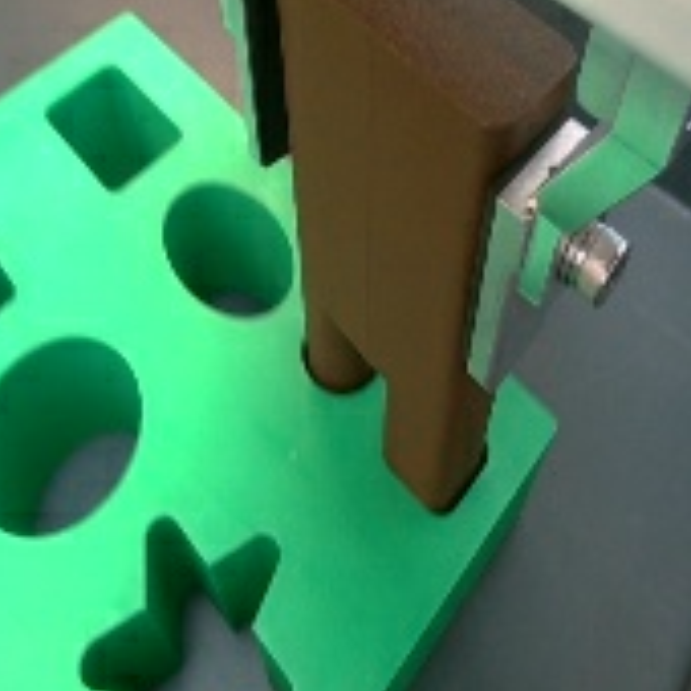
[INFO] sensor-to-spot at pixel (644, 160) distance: 3.7 inches
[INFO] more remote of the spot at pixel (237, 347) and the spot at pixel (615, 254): The spot at pixel (237, 347)
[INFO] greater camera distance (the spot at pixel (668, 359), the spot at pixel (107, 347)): The spot at pixel (668, 359)
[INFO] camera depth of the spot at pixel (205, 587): 8.2 inches
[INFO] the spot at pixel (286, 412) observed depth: 7.9 inches
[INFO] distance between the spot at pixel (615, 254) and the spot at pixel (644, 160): 0.7 inches
